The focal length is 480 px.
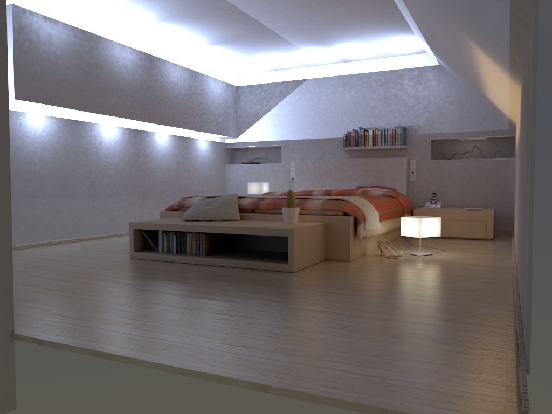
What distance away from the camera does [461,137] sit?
624 cm

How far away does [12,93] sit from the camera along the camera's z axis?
167 inches

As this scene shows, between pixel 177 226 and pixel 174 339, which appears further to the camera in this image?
pixel 177 226

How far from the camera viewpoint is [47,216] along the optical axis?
15.8 feet

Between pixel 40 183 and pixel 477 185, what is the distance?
16.9 ft

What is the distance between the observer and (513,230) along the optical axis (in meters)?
5.67

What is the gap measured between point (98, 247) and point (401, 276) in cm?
301

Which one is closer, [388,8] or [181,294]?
[181,294]

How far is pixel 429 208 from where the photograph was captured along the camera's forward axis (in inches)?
234

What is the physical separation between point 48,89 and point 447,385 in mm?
4419

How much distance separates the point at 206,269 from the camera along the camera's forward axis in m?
3.48

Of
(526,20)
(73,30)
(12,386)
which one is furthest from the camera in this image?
(73,30)

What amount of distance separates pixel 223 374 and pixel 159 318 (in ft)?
2.42

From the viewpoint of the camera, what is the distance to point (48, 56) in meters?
4.54

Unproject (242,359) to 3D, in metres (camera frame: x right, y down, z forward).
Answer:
(-0.12, 0.53, 1.67)

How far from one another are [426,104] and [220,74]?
9.96ft

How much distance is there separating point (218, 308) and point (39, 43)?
3.48 m

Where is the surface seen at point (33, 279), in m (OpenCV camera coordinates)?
(-1.58, 0.47, 3.10)

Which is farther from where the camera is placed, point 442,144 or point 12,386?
point 442,144

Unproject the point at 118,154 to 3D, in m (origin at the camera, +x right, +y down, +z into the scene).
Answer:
(-1.87, -0.62, 5.68)

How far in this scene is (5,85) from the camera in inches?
76.0

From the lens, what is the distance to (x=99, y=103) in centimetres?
512

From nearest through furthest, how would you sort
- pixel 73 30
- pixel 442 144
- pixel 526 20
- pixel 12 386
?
pixel 526 20
pixel 12 386
pixel 73 30
pixel 442 144
